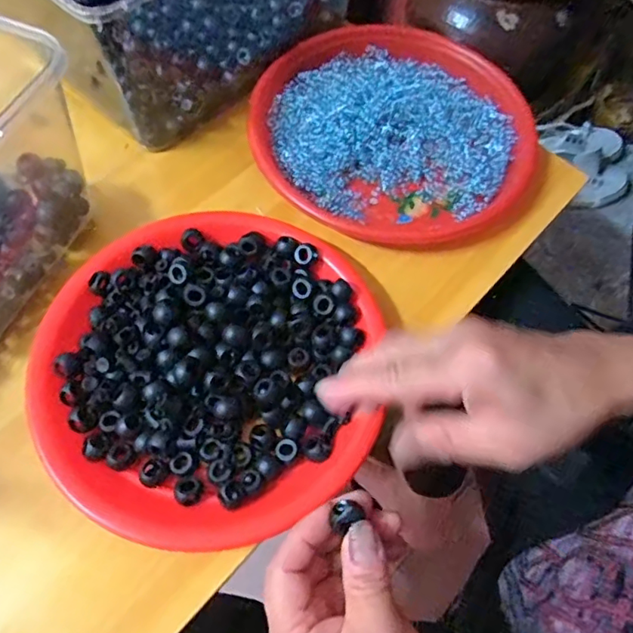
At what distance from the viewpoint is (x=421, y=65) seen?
512 millimetres

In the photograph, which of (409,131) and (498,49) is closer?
(409,131)

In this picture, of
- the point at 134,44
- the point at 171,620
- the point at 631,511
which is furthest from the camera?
the point at 134,44

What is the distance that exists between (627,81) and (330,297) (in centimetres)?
99.4

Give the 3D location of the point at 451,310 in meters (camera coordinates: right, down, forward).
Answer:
(0.102, -0.004, 0.404)

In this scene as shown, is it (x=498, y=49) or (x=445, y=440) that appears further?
(x=498, y=49)

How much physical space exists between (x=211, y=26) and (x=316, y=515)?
0.41 metres

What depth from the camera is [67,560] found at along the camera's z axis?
0.33m

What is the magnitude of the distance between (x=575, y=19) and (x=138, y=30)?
811 mm

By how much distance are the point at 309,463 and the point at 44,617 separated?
179mm

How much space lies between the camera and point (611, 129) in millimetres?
1074

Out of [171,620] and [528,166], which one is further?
[528,166]

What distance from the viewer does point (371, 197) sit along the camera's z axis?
44.7 centimetres

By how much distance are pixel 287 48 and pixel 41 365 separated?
1.120 ft

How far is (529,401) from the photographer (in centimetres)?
23.7

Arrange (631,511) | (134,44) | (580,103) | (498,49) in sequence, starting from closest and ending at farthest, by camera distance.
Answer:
(631,511) < (134,44) < (498,49) < (580,103)

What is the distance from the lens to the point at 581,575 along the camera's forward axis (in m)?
0.24

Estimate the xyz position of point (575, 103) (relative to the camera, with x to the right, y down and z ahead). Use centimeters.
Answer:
(54.2, -44.6, 111.8)

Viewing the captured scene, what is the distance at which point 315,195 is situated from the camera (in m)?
0.44

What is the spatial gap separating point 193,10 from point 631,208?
0.92 m

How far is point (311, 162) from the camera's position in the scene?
0.45 m

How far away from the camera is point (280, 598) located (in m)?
0.25

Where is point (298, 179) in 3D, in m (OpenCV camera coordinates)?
(-0.015, -0.114, 0.444)
